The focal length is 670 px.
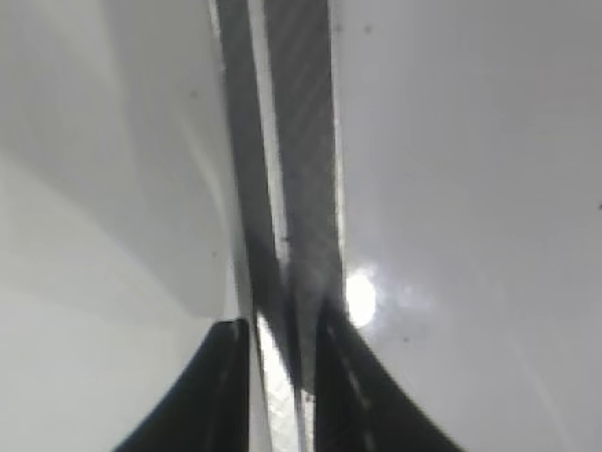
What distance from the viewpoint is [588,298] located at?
0.423ft

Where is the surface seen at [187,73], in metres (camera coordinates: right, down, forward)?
(-0.017, -0.022, 0.097)

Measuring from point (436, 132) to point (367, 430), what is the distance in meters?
0.047

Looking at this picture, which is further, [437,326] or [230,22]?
[437,326]

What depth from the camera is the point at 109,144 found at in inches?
4.02

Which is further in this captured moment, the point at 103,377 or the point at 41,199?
the point at 103,377

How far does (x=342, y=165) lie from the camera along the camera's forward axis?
108 mm

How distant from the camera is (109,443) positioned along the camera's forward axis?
13.7 cm

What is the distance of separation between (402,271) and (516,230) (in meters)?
0.021

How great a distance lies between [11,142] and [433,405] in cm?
9.5

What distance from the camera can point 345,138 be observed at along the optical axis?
10.5 centimetres

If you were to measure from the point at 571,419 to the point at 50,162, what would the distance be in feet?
0.383

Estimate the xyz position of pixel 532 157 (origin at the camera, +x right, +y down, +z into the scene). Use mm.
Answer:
(37, -11, 111)

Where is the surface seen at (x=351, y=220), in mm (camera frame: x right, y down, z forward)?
(8, -1, 115)

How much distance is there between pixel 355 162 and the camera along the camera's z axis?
4.24 inches

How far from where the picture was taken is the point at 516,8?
9.6cm

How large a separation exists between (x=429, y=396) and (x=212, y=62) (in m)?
0.082

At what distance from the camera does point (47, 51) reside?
9.4cm

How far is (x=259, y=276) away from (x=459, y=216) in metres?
0.036

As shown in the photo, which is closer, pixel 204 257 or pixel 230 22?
pixel 230 22

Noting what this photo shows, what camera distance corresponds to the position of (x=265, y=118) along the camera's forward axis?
0.101 meters
